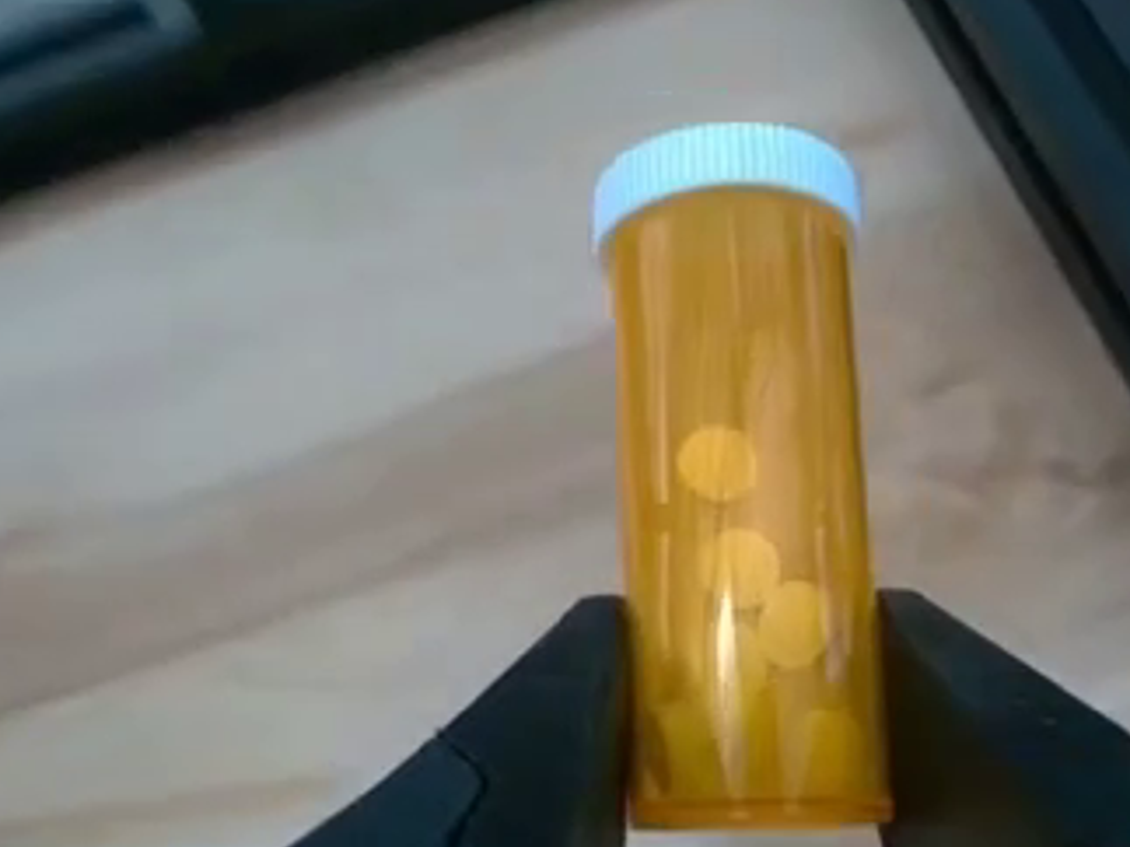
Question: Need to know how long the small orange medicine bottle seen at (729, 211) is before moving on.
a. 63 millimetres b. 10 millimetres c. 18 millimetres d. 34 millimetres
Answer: a

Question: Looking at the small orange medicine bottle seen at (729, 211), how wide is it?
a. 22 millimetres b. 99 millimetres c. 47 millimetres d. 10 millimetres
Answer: a

